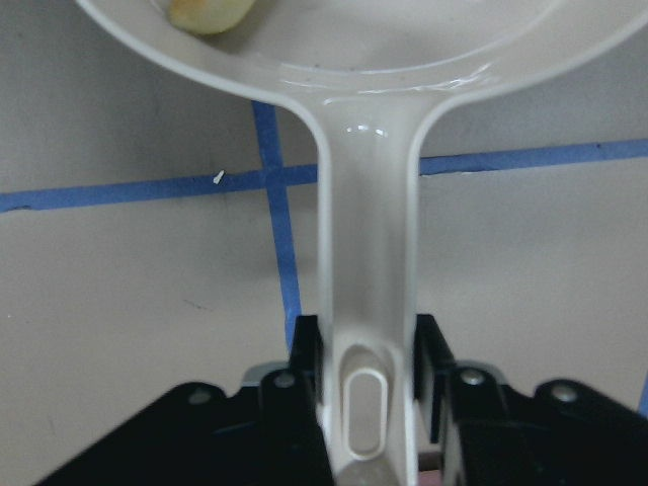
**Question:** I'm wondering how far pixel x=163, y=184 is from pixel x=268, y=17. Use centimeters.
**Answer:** 10.0 cm

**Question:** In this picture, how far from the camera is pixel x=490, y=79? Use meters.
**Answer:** 0.162 m

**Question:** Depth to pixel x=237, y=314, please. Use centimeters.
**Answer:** 26.2 cm

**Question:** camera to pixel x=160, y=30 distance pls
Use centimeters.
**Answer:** 16.3 cm

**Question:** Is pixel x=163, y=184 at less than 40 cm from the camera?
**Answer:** Yep

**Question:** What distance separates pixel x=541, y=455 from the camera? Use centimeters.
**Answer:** 9.5 cm

